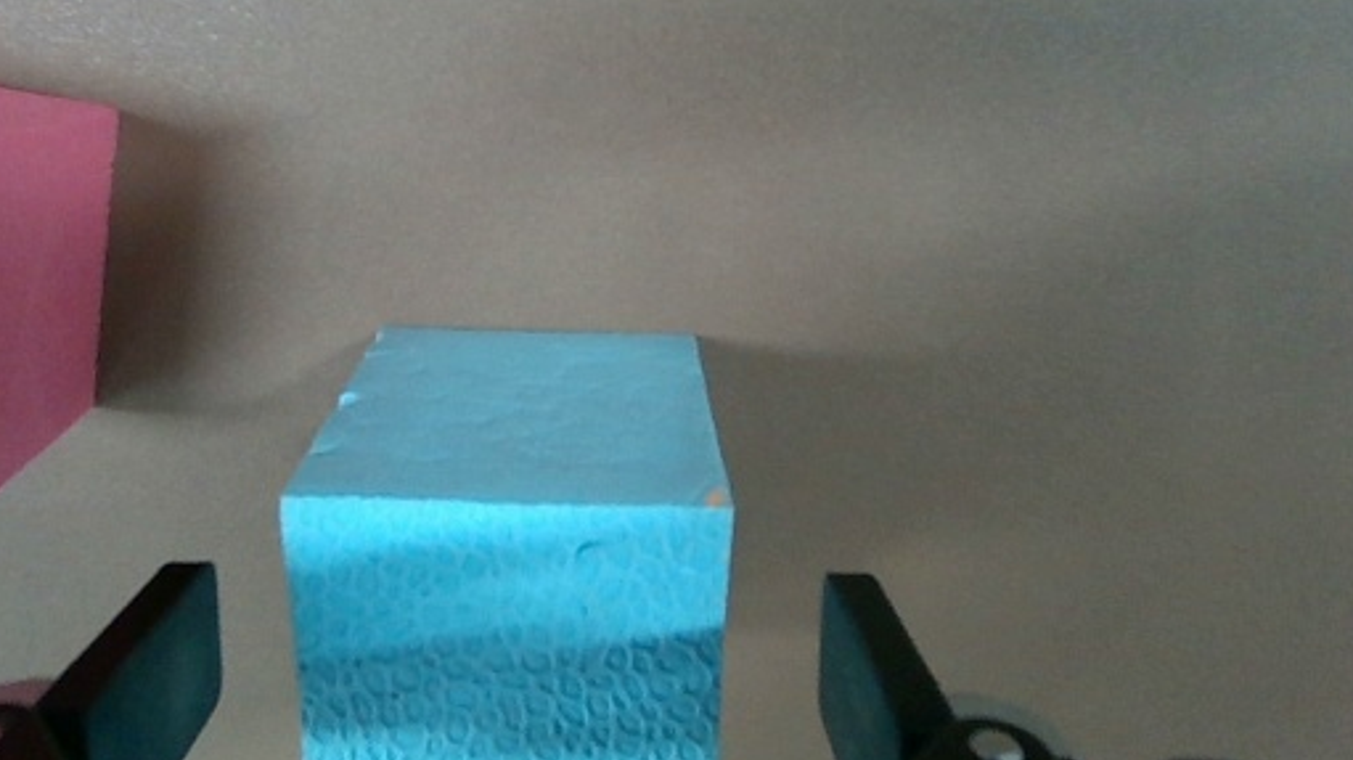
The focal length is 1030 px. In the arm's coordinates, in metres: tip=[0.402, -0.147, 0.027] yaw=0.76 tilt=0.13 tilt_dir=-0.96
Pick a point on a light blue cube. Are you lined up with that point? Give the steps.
Light blue cube: at (514, 583)
Spot straight below the gripper: (521, 624)
Offset right in the picture ≈ 0.002 m
Offset up in the picture ≈ 0.023 m
Picture right, in the arm's axes = (cos(yaw), sin(yaw)) = (cos(0.76), sin(0.76)) = (0.725, 0.689)
Picture up, in the arm's axes = (-sin(yaw), cos(yaw)) = (-0.689, 0.725)
Move = offset right × picture right + offset up × picture up = 0.002 × (0.725, 0.689) + 0.023 × (-0.689, 0.725) = (-0.014, 0.018) m
Target = tip + move = (0.402, -0.147) + (-0.014, 0.018) = (0.388, -0.129) m
Distance to move = √((-0.014)² + 0.018²) = 0.023 m
Lined up (within 0.02 m)? 0.023 ≥ 0.02, so no
